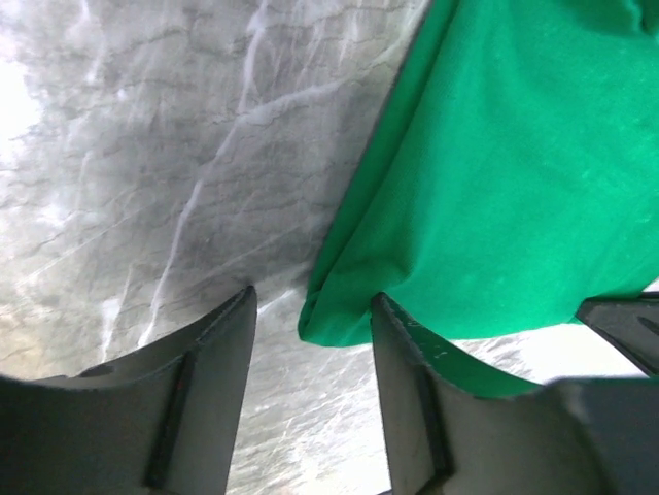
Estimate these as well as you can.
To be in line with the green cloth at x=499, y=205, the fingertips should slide 73 millimetres right.
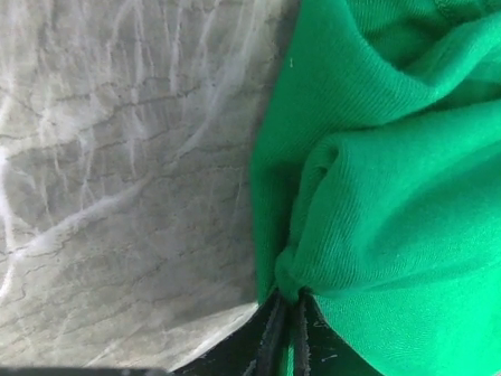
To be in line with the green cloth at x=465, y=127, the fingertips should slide 48 millimetres right.
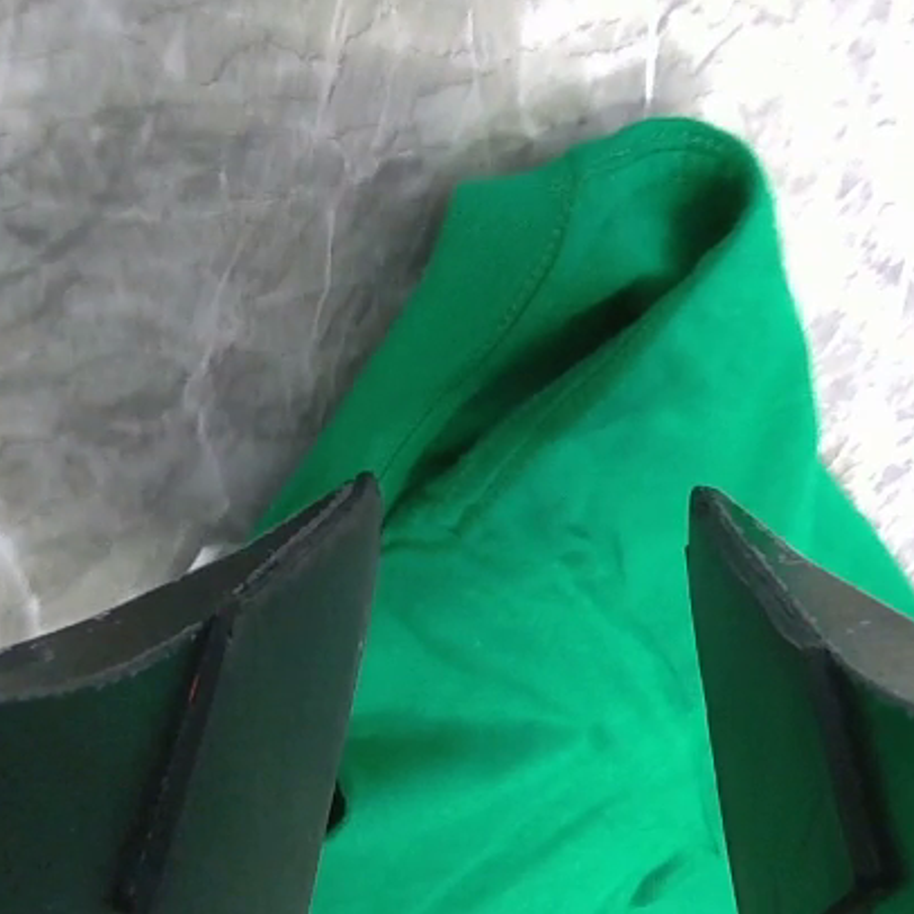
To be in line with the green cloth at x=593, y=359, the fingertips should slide 11 millimetres right.
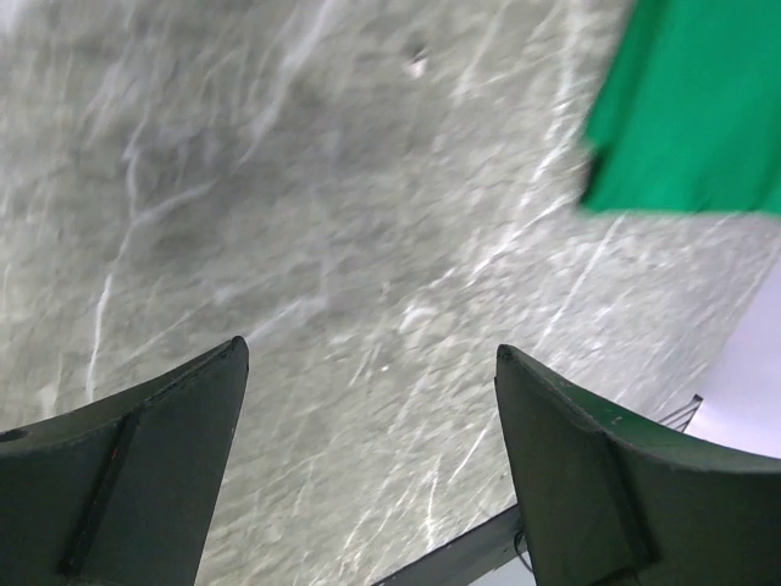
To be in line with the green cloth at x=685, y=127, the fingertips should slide 184 millimetres right.
